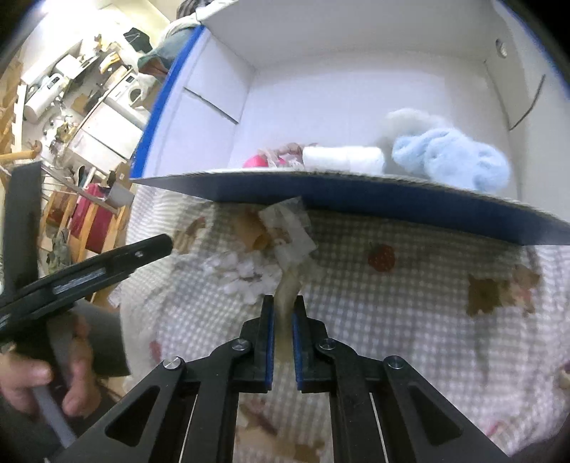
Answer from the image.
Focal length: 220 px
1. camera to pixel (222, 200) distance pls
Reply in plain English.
Its depth is about 223 millimetres.
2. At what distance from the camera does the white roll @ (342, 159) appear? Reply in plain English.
Estimated at 148 millimetres.
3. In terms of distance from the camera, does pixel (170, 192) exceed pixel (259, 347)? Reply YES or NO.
YES
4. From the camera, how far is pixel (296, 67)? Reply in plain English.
It's 215 millimetres away.
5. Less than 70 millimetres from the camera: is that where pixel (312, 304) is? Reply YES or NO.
NO
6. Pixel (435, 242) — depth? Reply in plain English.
Somewhere near 139 millimetres.
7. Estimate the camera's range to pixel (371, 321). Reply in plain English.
Estimated at 137 millimetres.
